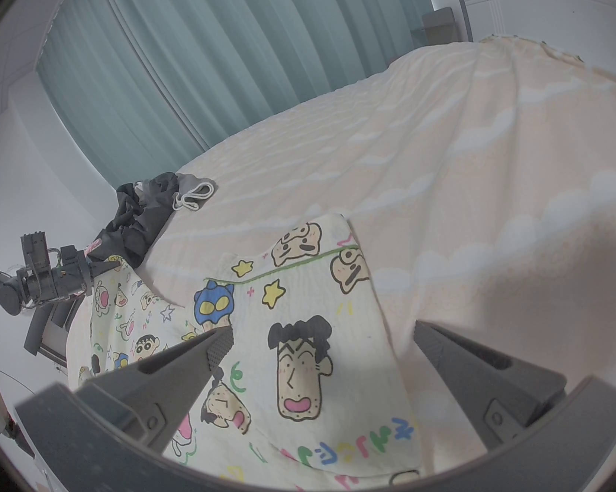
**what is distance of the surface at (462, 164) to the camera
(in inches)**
roughly 3.7 in

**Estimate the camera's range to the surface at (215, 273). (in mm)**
roughly 180 mm

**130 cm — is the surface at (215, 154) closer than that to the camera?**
yes

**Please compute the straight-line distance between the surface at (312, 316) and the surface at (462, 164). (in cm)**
roughly 13.9 cm

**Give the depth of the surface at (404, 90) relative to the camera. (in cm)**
roughly 24.7 cm

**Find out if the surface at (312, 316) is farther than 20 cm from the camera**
no

